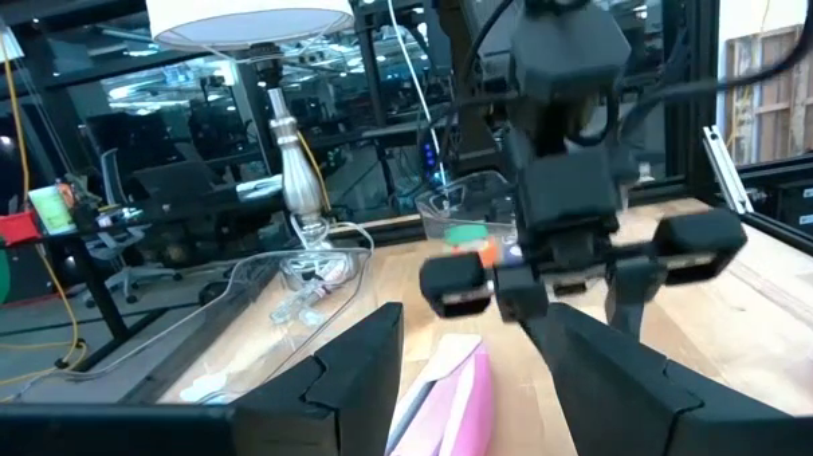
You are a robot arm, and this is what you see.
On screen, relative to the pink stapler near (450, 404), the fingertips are higher.
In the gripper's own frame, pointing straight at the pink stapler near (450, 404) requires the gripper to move down.
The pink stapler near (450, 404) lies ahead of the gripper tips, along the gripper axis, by 0.160 metres.
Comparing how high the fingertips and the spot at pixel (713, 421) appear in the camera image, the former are higher.
